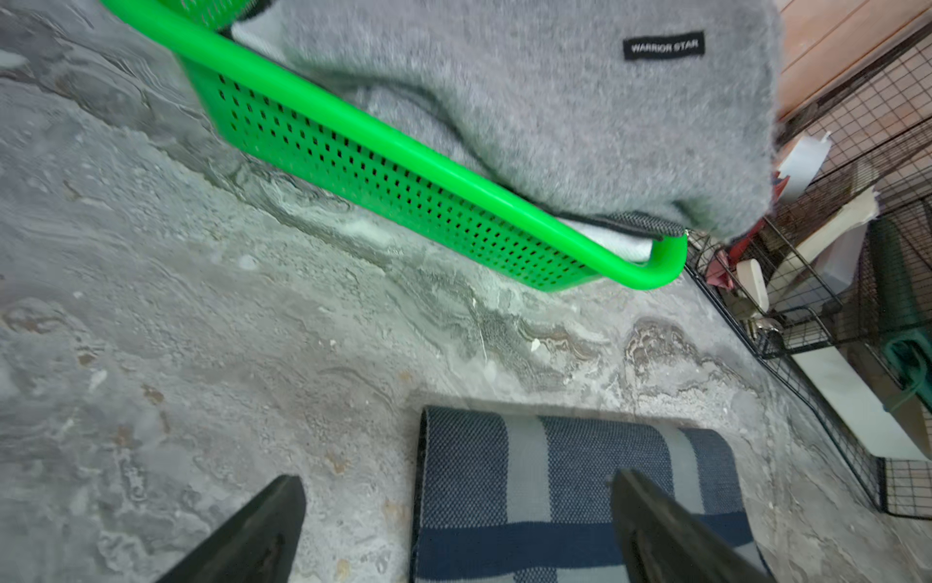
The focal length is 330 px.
Q1. Is the basket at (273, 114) inside 14 inches of the manipulator's finger tips? Reply YES or NO.
A1. YES

Q2. What is the two-direction offset between the gripper axis and the cloth at (512, 513), in inches?
A2. 1.3 inches right and 4.4 inches down, roughly.

Q3. Compute the distance along the gripper's forward axis from the finger tips to the cloth at (512, 513). Use inches.
A3. That'd be 2.3 inches.

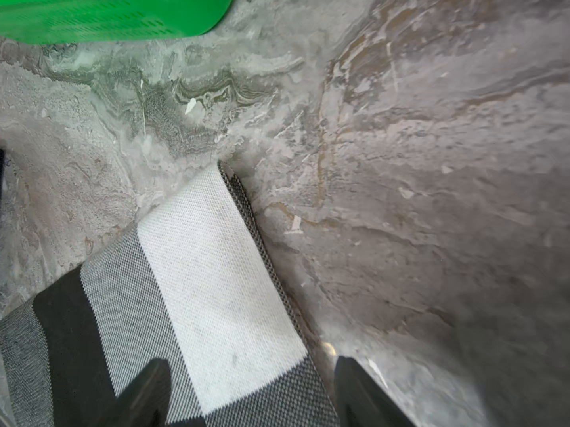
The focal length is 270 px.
Q4. Is the basket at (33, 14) inside 24 inches of the manipulator's finger tips? Reply YES or NO.
A4. YES

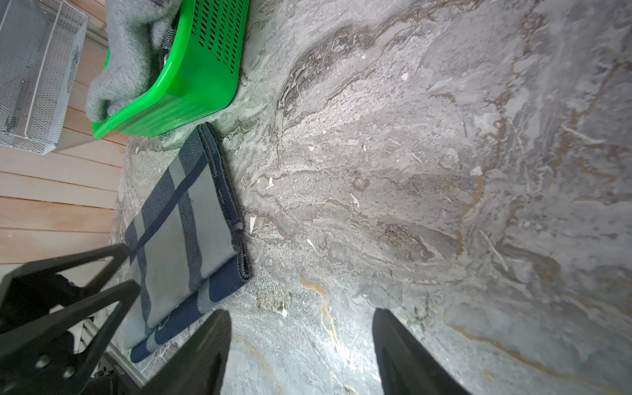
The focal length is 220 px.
Q5. Is the basket at (194, 88) inside 20 inches of the manipulator's finger tips? Reply YES or NO.
A5. YES

